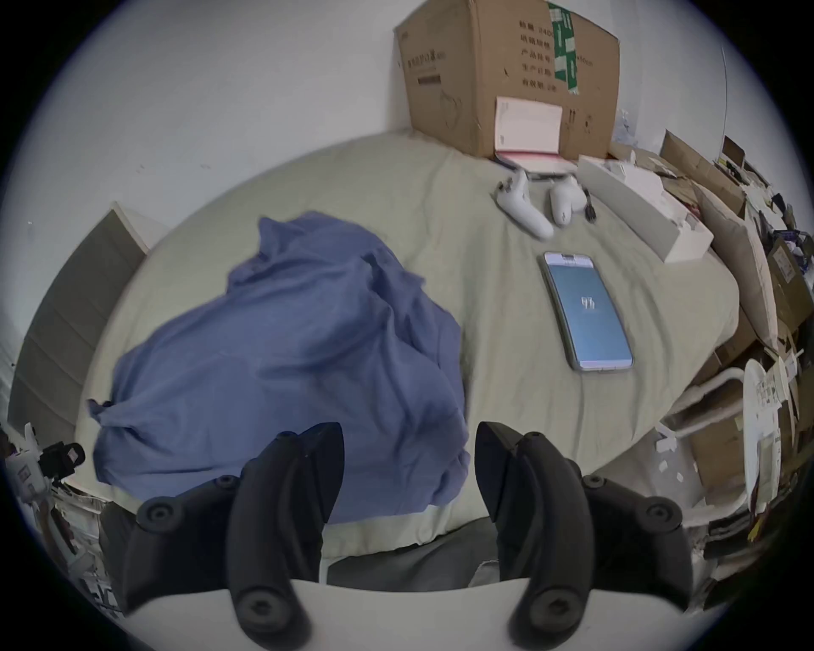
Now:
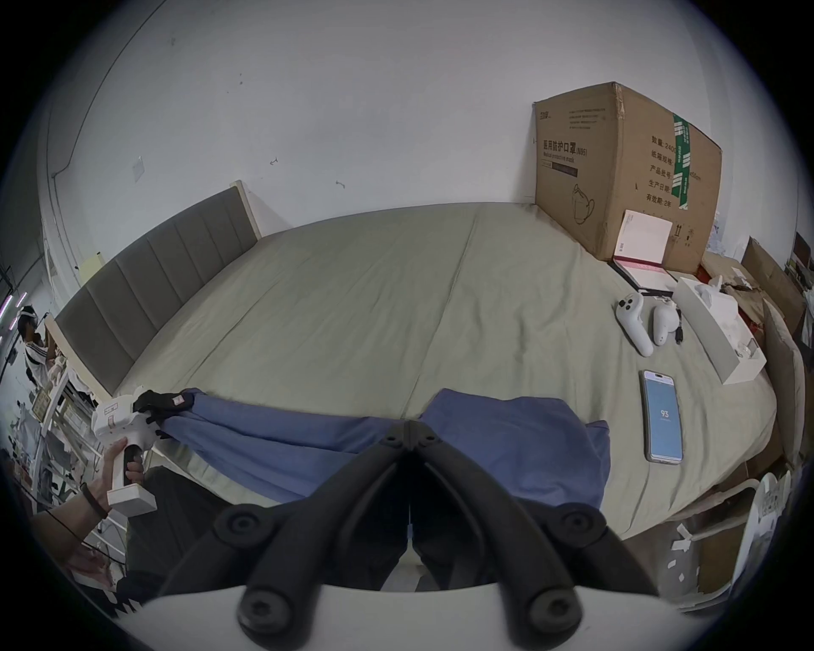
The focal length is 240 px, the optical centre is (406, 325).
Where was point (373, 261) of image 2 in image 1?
[229, 230]
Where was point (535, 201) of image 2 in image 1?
[411, 125]
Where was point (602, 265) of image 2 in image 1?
[481, 161]
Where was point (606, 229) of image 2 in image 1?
[478, 124]
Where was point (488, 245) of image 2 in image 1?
[346, 173]
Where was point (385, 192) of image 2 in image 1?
[251, 158]
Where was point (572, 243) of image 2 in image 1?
[446, 149]
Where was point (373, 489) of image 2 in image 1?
on the gripper
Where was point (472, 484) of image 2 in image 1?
on the gripper
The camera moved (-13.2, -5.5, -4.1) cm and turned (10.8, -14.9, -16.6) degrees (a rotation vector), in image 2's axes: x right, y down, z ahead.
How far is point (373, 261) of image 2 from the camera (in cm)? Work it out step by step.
Match in image 1: (229, 230)
Lens distortion: too large to triangulate
Estimated depth ≈ 61.1 cm
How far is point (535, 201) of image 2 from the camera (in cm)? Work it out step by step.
Match in image 1: (411, 125)
Lens distortion: too large to triangulate
Estimated depth ≈ 93.3 cm
